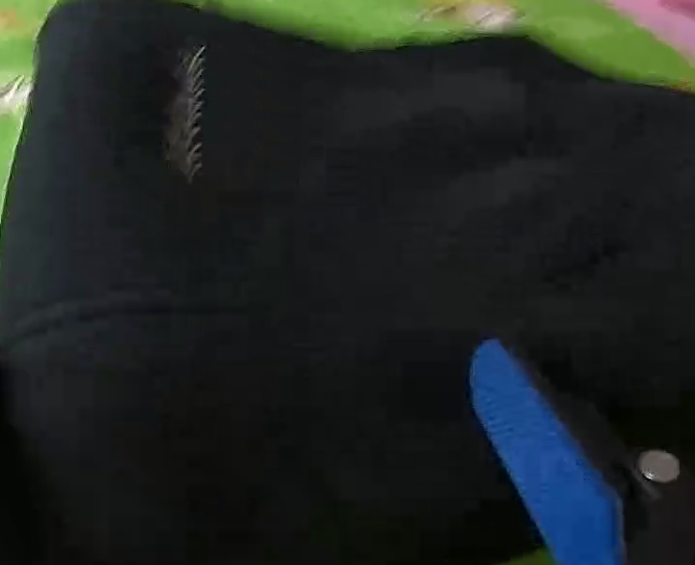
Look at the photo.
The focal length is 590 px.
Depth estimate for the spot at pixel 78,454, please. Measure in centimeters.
The camera sees the spot at pixel 78,454 at a depth of 11.2cm.

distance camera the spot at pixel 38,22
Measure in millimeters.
The range from the camera to the spot at pixel 38,22 is 292mm.

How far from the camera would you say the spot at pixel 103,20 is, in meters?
The range from the camera to the spot at pixel 103,20 is 0.202m.

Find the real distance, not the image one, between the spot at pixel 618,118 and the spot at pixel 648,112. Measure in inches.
From the spot at pixel 618,118 to the spot at pixel 648,112 it is 1.7in.

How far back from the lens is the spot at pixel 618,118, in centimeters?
The distance between the lens and the spot at pixel 618,118 is 32.7cm.

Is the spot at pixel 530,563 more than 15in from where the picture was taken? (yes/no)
No

